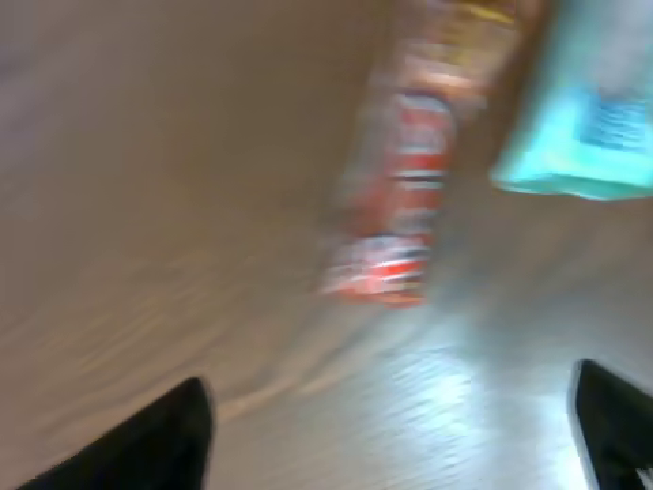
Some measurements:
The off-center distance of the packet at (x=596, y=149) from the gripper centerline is 8 cm to the right.
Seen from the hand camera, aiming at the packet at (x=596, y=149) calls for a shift up.
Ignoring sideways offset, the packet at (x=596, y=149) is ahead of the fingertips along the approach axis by 9 cm.
